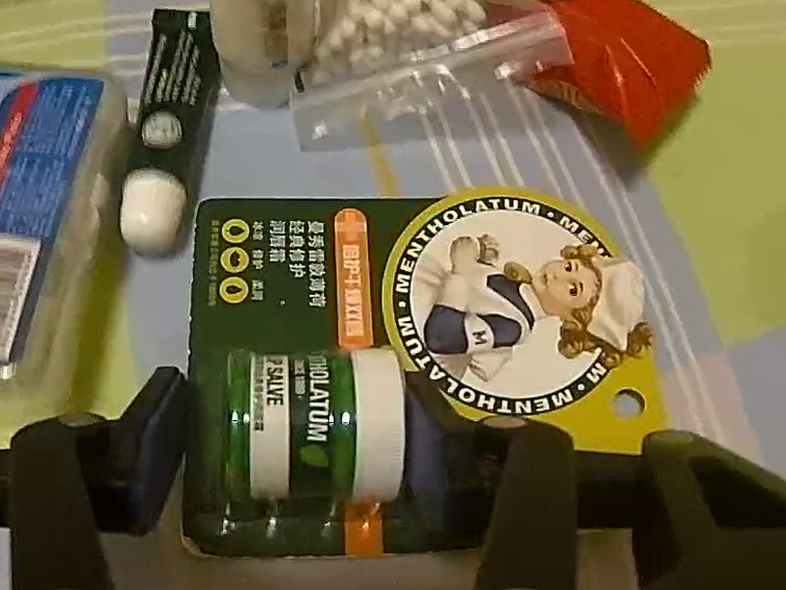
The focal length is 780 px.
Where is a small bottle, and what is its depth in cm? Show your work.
Pixel: (318, 427)
Edges: (226, 425), (404, 425)
Size in pixels = 404 - 226 = 178 px
Physical size: about 3.1 cm
Distance = focal length * physical size / size in pixels = 780 * 3.1 / 178 = 13.6 cm
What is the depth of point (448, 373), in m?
0.155
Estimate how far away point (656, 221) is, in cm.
19.6
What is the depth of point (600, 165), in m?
0.205
